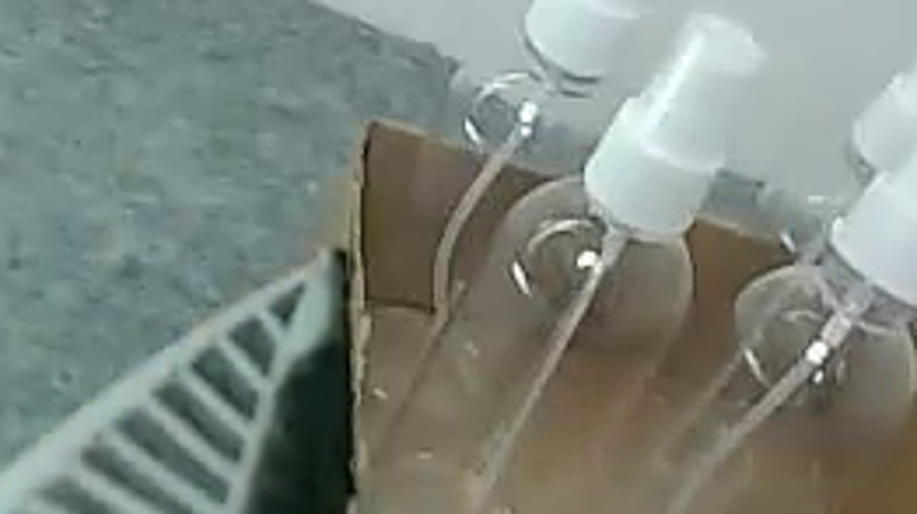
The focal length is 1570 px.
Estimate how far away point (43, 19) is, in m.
0.463
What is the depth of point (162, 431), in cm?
10.4
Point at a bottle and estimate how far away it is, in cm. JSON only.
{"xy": [586, 267], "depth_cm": 31.2}
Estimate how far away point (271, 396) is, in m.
0.109
